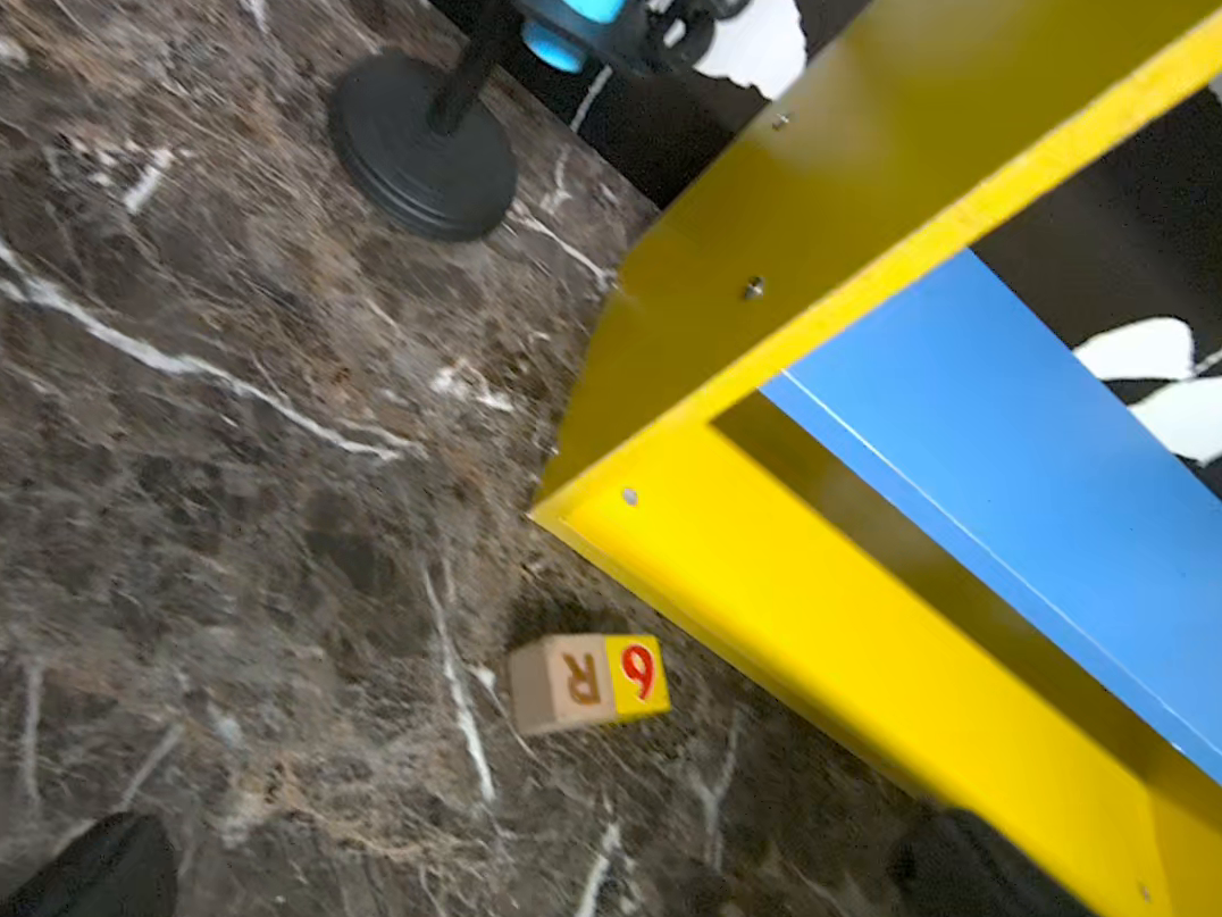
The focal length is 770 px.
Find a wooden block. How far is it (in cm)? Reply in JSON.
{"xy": [580, 680], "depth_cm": 29.4}
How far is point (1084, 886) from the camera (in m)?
0.446
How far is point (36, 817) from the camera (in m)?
0.213
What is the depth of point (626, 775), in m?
0.322
